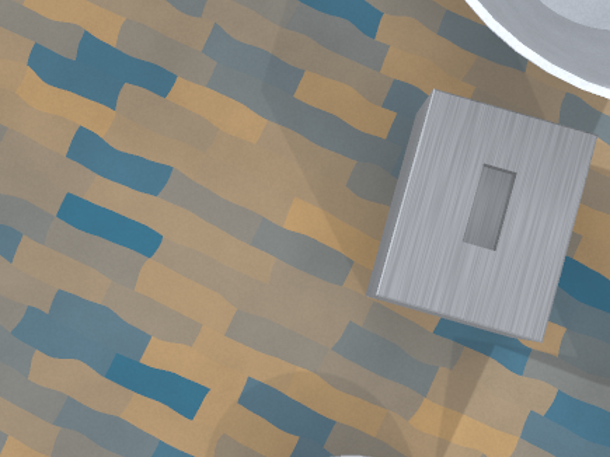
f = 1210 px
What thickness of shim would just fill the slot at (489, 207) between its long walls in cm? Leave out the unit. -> 1.0
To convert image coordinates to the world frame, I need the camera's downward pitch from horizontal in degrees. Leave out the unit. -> 87
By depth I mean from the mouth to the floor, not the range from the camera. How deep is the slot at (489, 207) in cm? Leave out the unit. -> 0.6
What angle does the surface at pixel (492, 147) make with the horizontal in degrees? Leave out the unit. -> 0
